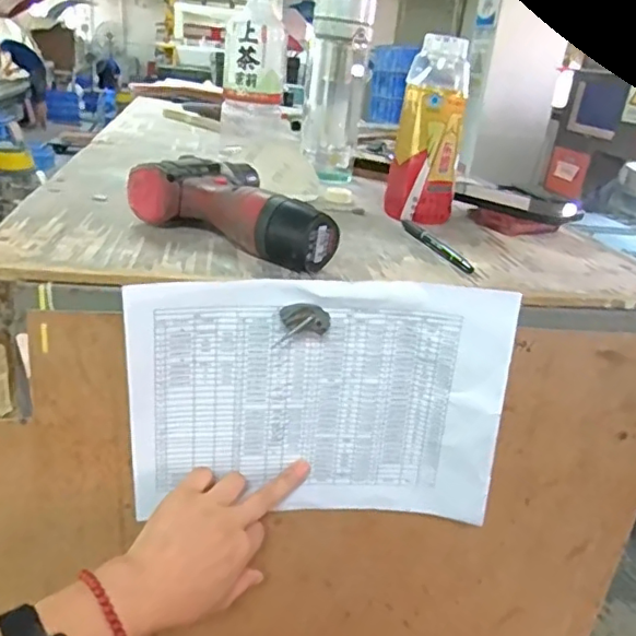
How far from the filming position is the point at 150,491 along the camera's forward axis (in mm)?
495

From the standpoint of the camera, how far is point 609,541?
2.039 feet

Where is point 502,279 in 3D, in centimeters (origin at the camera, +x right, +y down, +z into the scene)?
(15.7, -3.3, 52.3)

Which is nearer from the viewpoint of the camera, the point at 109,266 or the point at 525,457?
the point at 109,266

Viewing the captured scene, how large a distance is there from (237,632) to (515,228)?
0.496 meters

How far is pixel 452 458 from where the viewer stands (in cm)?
51.5

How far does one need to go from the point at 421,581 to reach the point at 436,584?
1.6 centimetres

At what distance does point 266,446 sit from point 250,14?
0.499 m

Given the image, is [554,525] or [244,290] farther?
[554,525]

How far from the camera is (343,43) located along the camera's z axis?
2.561 feet

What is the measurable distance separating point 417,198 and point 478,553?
363mm

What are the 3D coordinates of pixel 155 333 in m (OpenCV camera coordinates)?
(-0.118, 0.011, 0.444)

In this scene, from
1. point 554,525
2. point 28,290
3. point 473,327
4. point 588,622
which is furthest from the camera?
point 588,622

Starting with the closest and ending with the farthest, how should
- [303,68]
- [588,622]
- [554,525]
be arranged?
[554,525] → [588,622] → [303,68]

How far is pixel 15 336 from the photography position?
0.432 m

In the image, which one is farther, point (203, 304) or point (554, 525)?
point (554, 525)

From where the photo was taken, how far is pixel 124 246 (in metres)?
0.481

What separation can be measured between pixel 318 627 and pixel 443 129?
0.513 metres

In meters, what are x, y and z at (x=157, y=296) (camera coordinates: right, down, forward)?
(-0.113, -0.015, 0.432)

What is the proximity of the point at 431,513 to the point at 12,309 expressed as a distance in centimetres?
38.0

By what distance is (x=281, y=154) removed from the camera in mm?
744

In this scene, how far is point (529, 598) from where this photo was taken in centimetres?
62.9

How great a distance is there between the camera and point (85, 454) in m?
0.476
